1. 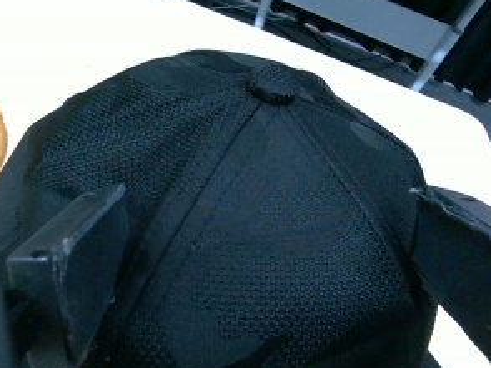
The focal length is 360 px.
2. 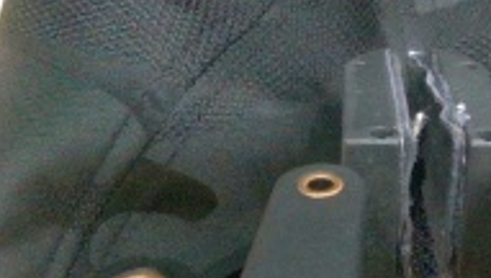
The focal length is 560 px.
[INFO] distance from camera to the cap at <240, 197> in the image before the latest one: 91 mm
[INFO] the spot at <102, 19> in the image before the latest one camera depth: 348 mm
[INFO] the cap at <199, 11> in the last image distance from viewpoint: 111 mm
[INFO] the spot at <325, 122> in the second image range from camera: 105 mm
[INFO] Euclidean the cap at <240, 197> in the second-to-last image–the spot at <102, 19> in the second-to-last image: 334 mm
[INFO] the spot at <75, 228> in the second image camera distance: 102 mm
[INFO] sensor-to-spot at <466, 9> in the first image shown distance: 1381 mm
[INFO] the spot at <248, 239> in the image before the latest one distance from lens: 87 mm
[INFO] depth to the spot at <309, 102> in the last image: 107 mm
